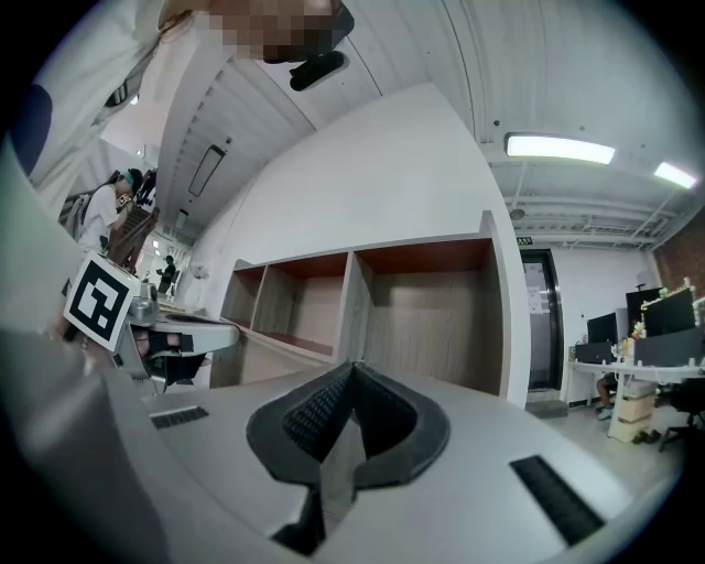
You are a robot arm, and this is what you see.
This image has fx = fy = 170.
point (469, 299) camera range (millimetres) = 302
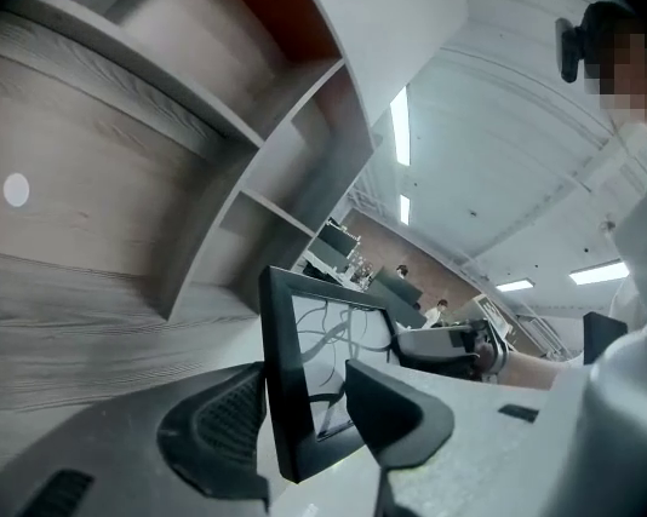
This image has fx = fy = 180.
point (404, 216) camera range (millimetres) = 4266
